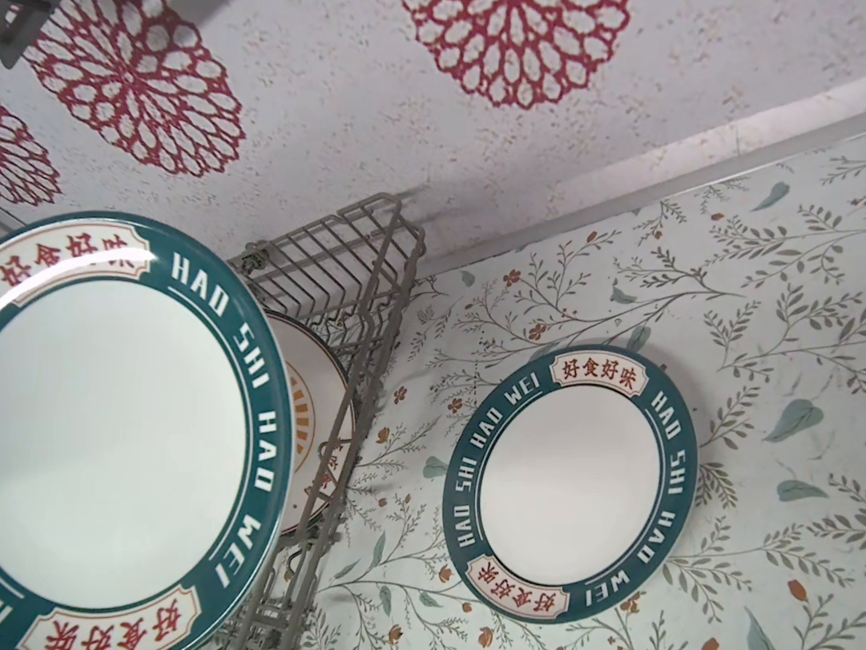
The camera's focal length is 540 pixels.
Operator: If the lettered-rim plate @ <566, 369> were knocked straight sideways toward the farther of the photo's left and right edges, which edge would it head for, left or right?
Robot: left
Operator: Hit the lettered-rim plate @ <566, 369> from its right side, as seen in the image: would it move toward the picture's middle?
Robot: yes
